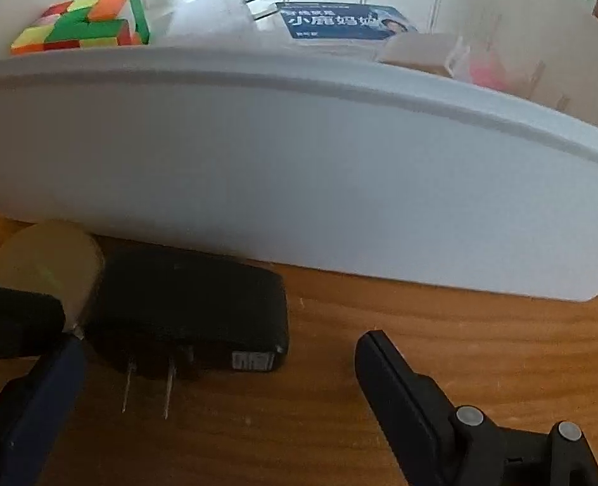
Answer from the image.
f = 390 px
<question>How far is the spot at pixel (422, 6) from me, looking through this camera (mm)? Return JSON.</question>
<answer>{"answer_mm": 257}</answer>
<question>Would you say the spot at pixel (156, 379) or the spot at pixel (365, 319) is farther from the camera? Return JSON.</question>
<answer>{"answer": "spot at pixel (365, 319)"}</answer>
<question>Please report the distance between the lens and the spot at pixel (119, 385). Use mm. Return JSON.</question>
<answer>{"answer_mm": 114}</answer>
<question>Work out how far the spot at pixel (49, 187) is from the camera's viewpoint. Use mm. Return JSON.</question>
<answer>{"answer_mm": 113}</answer>
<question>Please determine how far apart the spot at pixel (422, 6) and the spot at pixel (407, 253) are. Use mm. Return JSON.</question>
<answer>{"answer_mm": 237}</answer>
